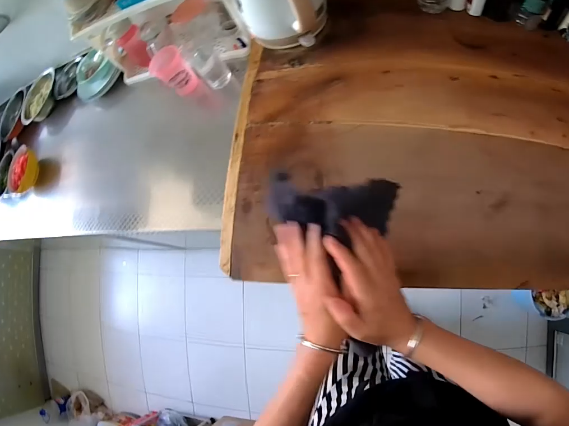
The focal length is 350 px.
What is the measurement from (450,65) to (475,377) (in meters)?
0.55

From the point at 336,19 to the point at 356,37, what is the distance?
0.07m

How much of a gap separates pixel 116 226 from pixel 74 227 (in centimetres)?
29.5

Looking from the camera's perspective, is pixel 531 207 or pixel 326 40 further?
pixel 326 40

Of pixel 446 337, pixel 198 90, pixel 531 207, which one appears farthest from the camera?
pixel 198 90

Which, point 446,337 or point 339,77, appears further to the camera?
point 339,77

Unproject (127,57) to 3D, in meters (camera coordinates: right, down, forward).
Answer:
(-0.436, -0.407, 0.777)

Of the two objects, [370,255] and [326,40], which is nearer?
[370,255]

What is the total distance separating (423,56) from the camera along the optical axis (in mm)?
582

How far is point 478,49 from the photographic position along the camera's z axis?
1.818 ft

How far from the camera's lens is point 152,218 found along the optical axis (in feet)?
5.10

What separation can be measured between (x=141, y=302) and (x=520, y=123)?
63.37 inches

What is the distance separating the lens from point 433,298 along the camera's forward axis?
5.197ft

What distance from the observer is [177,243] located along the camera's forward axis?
1502 millimetres

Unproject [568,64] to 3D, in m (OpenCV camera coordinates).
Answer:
(0.562, -0.348, 0.494)

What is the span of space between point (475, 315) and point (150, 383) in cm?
151.9

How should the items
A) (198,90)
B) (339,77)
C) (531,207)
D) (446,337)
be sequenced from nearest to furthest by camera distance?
(446,337), (531,207), (339,77), (198,90)

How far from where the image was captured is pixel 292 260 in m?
0.40

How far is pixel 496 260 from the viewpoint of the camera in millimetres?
481

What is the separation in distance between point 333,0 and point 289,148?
37.3 cm

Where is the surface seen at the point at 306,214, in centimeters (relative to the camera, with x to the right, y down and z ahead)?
(2.3, 0.2, 36.7)

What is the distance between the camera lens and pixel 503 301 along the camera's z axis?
3.616 ft

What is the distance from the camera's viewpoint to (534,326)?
3.507 ft
